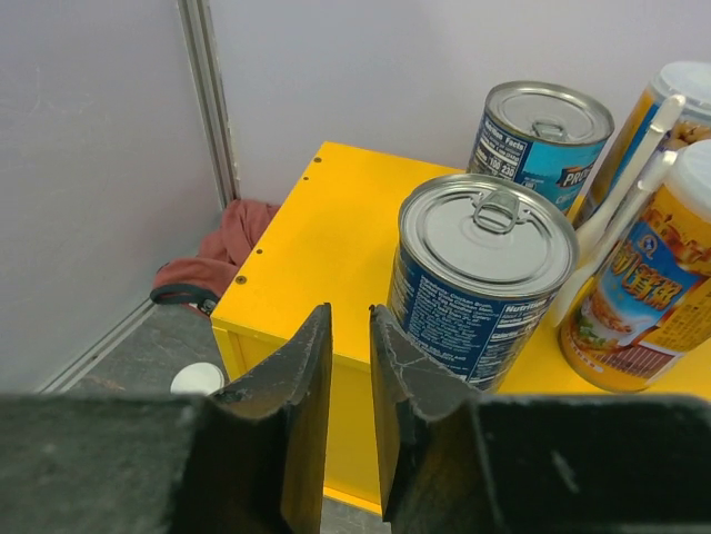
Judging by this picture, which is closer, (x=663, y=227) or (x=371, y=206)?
(x=663, y=227)

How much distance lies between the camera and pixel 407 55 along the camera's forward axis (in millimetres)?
528

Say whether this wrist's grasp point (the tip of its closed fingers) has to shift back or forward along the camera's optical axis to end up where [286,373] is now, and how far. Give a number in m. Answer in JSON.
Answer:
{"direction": "back", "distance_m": 0.061}

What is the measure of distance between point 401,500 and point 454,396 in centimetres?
1.9

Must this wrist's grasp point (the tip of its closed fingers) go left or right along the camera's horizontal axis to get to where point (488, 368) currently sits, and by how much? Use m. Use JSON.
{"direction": "right", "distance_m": 0.070}

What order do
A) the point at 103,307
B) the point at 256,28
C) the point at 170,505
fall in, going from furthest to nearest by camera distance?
1. the point at 103,307
2. the point at 256,28
3. the point at 170,505

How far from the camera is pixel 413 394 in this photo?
0.076 metres

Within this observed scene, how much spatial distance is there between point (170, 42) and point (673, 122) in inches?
25.60

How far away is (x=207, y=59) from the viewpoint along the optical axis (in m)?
0.675

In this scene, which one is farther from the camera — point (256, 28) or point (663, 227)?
point (256, 28)

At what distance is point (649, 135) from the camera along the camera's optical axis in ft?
0.854

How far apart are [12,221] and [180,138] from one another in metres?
0.279

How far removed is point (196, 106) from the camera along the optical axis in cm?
72.4

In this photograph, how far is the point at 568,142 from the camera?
0.869ft

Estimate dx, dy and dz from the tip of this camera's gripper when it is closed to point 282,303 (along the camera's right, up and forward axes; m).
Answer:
(-0.050, -0.008, 0.160)

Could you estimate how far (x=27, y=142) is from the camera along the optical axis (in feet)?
1.715

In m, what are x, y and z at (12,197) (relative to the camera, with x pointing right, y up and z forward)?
(-0.425, 0.088, 0.532)

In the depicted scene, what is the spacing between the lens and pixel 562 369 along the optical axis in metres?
0.285

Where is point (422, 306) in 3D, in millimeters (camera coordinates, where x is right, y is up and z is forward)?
(32, -18, 204)

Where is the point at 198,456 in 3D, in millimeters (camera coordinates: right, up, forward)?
(-12, -14, 32)

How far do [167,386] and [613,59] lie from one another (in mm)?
682

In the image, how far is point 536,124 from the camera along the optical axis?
28.8cm

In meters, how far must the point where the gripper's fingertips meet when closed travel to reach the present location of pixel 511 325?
0.087

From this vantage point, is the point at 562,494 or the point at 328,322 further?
the point at 328,322

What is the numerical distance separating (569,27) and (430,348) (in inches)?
15.28

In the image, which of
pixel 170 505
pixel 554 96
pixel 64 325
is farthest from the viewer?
pixel 64 325

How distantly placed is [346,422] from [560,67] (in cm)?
41.5
